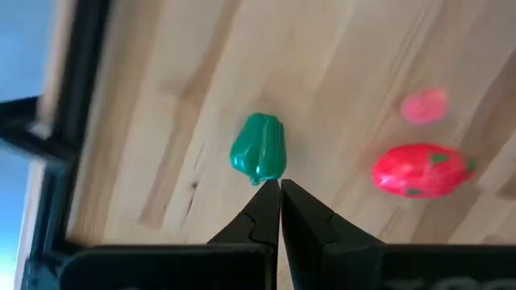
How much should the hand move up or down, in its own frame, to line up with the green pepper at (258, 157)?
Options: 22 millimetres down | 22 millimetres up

22 millimetres down

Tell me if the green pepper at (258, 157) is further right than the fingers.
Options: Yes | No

No

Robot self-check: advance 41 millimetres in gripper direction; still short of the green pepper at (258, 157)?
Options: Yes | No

Yes

